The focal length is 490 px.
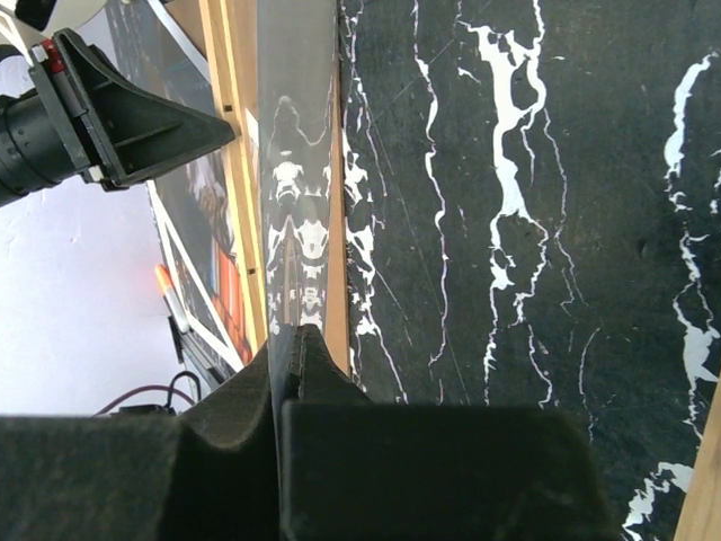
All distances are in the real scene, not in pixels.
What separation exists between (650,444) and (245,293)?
346mm

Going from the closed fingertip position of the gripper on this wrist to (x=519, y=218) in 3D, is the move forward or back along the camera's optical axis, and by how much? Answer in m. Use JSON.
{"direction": "forward", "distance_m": 0.023}

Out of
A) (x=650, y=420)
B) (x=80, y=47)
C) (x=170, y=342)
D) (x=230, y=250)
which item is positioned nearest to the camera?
(x=650, y=420)

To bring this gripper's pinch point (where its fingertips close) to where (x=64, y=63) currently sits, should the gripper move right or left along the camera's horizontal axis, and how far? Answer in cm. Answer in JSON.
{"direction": "left", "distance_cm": 16.3}

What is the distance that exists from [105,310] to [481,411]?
0.858 m

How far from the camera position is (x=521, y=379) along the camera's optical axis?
7.45 inches

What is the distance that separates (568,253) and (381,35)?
0.117 meters

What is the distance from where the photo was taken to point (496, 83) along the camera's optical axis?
0.540 feet

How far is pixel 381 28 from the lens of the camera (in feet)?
0.666

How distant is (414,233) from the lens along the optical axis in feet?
0.723

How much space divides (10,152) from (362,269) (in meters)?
0.243

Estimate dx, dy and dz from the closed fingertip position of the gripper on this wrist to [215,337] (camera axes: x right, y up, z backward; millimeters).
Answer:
(-162, -65, -453)

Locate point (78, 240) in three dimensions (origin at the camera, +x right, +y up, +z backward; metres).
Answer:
(-0.438, 0.047, -0.722)

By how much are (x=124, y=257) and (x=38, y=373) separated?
231 mm

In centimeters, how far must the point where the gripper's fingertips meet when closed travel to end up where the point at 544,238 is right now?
8.7

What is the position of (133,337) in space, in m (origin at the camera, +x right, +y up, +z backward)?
(-0.393, -0.116, -0.814)

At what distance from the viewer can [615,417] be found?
0.524 ft

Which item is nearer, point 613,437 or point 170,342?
point 613,437

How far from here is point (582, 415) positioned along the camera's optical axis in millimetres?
170

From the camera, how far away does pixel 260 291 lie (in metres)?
0.408

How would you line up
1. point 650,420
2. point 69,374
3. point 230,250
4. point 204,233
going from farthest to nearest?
point 69,374
point 204,233
point 230,250
point 650,420

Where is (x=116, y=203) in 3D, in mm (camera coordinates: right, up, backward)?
(-384, 106, -738)

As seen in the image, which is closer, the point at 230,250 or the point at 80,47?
the point at 80,47

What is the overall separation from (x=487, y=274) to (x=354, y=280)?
0.099 metres

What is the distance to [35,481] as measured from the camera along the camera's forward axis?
0.094 ft

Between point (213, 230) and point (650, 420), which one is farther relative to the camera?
point (213, 230)

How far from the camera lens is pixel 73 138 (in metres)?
0.294
